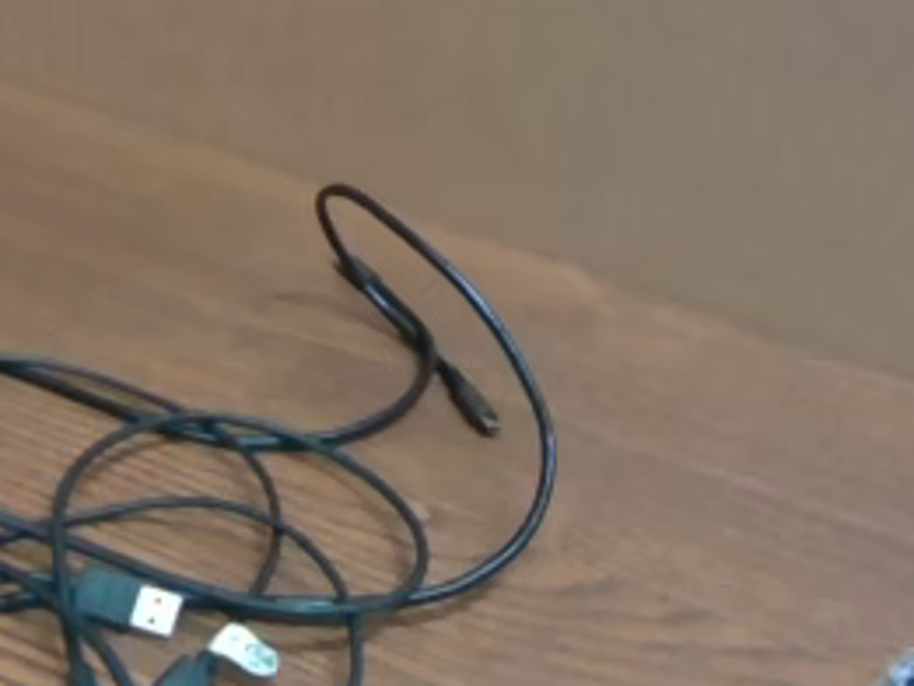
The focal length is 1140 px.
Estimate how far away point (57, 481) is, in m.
0.384
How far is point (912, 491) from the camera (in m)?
0.492
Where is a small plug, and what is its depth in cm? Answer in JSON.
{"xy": [117, 600], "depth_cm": 33.2}
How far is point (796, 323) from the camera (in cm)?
60.1
